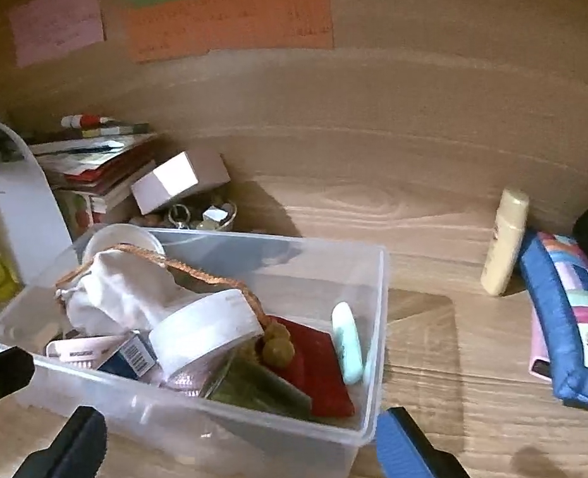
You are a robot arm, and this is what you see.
[request] Tell me how far it is between pixel column 200, row 380 and pixel column 130, row 133. [centimetres] Round it.
[reply] 29 centimetres
[request] Which is the more faraway one, pixel column 130, row 133 or pixel column 200, row 380?
[reply] Pixel column 130, row 133
[request] For pixel column 360, row 474 and pixel column 558, row 194, whose distance to the camera is larger?
[reply] Pixel column 558, row 194
[request] Of pixel column 45, row 196 and pixel column 104, row 358, which has the smaller depth?
[reply] Pixel column 104, row 358
[request] What's the distance to pixel column 9, row 274 from the camera position, in centimetres? Round it.
[reply] 37 centimetres
[request] Tell me how far it is between pixel column 45, row 196 and pixel column 360, row 474. [centimetres] Round it.
[reply] 34 centimetres
[request] Compute the norm of the vector from pixel column 9, row 274 to pixel column 558, row 194. [centimetres] Round it.
[reply] 61 centimetres
